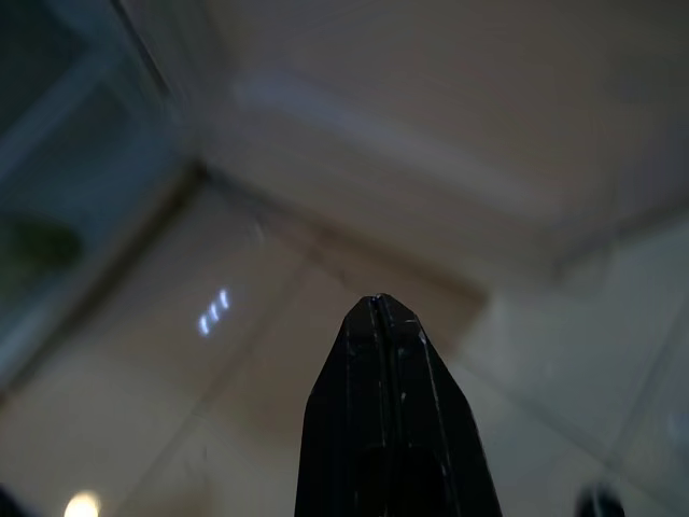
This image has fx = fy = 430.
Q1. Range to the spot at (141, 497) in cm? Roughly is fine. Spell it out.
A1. sixty-one centimetres

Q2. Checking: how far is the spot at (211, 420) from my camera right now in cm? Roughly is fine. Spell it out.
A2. sixty-five centimetres

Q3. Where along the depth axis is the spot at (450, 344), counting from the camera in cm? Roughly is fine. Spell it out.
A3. seventy-one centimetres

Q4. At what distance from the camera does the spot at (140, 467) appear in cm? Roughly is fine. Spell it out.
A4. sixty-two centimetres

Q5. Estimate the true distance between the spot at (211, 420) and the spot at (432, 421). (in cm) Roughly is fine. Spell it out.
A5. sixty-six centimetres

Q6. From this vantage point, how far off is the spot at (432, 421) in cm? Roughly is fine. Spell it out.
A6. seven centimetres

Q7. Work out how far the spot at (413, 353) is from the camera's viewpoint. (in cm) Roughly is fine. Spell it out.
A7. eight centimetres

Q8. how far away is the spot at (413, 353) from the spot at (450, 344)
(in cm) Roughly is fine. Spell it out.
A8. sixty-seven centimetres

